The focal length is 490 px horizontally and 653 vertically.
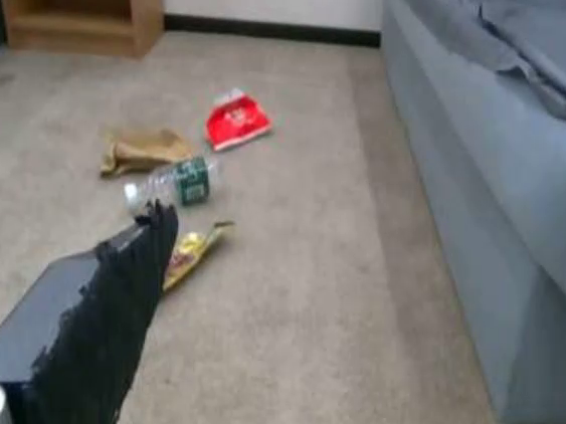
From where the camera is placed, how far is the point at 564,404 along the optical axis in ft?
1.828

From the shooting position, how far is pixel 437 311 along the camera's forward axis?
0.739 metres

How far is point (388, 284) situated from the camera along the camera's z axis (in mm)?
789

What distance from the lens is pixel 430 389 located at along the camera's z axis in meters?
0.624

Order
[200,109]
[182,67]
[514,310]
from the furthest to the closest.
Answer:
1. [182,67]
2. [200,109]
3. [514,310]

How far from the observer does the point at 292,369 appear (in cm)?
65.0

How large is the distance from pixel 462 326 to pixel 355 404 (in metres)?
0.218

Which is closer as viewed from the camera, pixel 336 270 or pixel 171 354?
pixel 171 354

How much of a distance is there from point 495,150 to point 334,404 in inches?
12.11

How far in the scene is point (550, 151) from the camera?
0.453 m

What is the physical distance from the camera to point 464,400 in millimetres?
612

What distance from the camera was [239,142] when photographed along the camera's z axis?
45.92 inches

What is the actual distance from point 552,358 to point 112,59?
4.706 feet

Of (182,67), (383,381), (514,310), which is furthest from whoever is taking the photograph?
(182,67)

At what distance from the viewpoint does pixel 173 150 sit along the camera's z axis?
104.0 cm

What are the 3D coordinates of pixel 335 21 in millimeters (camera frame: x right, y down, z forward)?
(203, -541, 1853)

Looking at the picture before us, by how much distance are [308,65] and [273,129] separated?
0.462 m

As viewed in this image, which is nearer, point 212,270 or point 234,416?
point 234,416

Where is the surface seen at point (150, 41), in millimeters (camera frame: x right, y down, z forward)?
(-438, -428, 1708)

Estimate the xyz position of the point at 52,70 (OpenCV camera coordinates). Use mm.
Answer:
(-656, -304, 1495)

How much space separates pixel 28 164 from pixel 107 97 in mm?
338

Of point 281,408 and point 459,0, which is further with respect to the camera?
point 459,0

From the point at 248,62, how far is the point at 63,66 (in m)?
0.546
